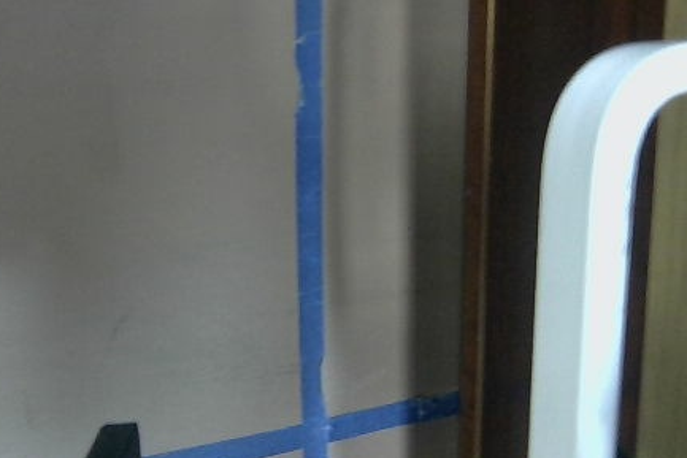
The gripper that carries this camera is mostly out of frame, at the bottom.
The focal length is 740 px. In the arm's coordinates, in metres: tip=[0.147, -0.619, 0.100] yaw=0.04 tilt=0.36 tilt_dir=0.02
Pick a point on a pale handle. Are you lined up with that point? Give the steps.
Pale handle: at (592, 273)
Where the gripper would land: (217, 309)
Offset right in the picture ≈ 0.031 m
Offset up in the picture ≈ 0.043 m
Picture right, in the arm's axes = (cos(yaw), sin(yaw)) = (cos(0.04), sin(0.04)) = (0.999, 0.040)
Picture up, in the arm's axes = (-sin(yaw), cos(yaw)) = (-0.040, 0.999)
Move = offset right × picture right + offset up × picture up = 0.031 × (0.999, 0.040) + 0.043 × (-0.040, 0.999) = (0.029, 0.044) m
Goal = tip + move = (0.147, -0.619) + (0.029, 0.044) = (0.176, -0.575) m
Distance to move = √(0.029² + 0.044²) = 0.053 m
Lined up (within 0.02 m)? 0.053 ≥ 0.02, so no
